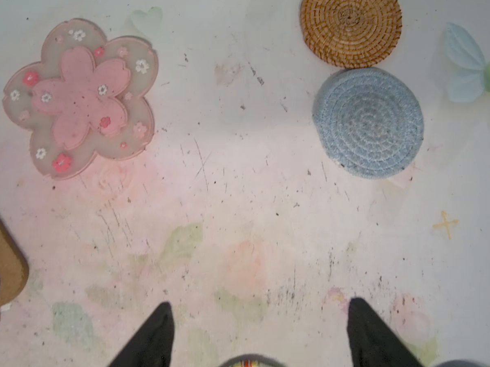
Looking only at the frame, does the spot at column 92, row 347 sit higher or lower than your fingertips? Lower
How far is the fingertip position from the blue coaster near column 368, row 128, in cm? About 23.1 centimeters
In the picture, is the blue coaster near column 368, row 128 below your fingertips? No
